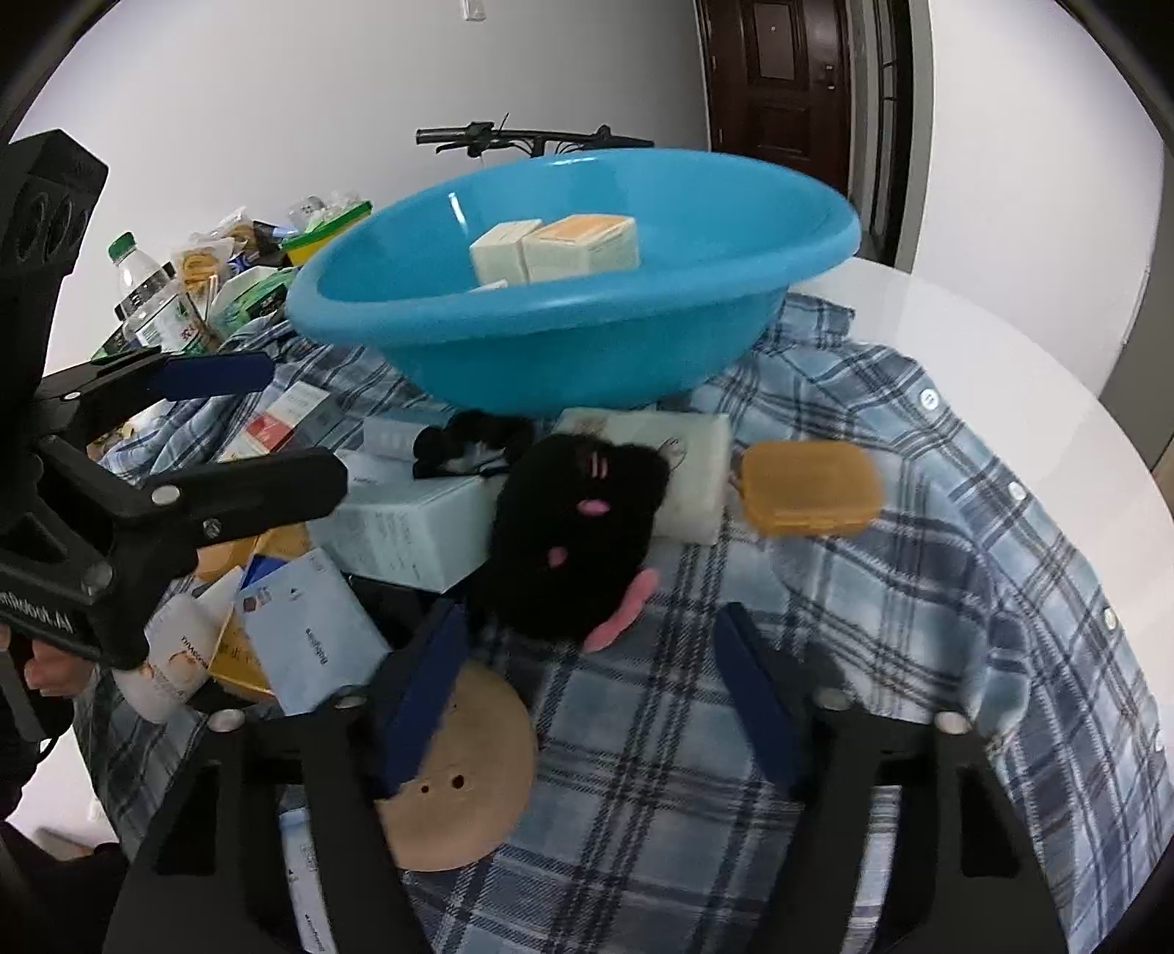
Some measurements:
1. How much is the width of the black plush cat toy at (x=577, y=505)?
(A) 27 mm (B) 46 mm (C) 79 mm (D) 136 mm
(B) 46 mm
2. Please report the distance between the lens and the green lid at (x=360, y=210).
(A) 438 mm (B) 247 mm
(A) 438 mm
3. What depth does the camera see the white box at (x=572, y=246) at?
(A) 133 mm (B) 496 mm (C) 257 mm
(C) 257 mm
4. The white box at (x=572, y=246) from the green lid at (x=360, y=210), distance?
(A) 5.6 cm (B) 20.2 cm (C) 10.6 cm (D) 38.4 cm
(D) 38.4 cm
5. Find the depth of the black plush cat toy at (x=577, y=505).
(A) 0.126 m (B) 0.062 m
(A) 0.126 m
